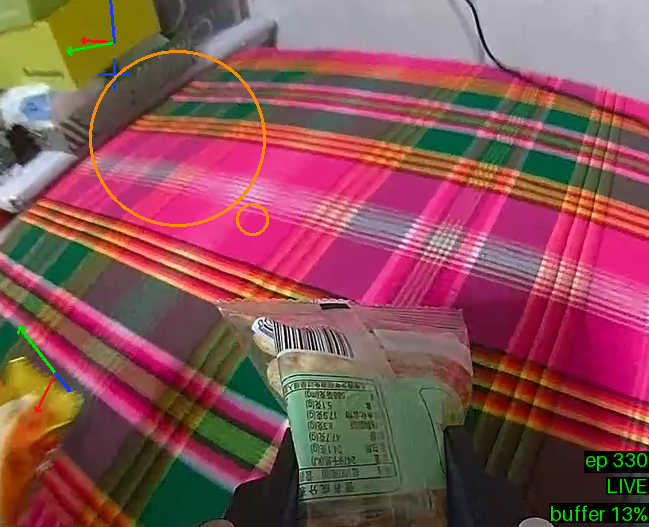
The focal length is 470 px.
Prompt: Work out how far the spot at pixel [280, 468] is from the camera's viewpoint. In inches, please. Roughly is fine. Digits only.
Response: 4

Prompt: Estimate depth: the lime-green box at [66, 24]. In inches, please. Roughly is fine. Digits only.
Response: 16

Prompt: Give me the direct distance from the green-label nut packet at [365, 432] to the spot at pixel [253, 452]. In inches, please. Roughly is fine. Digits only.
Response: 4

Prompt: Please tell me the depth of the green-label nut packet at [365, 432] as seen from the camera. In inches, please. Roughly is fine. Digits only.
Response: 4

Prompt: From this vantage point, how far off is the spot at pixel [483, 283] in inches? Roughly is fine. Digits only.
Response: 9

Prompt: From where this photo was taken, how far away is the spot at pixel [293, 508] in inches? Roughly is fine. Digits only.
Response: 3

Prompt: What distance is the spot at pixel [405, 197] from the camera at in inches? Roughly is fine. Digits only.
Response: 11

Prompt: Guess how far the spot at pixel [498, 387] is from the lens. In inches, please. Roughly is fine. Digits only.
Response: 7

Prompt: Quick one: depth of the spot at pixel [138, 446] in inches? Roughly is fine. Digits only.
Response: 8

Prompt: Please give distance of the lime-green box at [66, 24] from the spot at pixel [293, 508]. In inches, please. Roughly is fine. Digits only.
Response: 20

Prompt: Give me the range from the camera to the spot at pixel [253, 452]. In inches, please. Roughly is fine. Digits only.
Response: 7

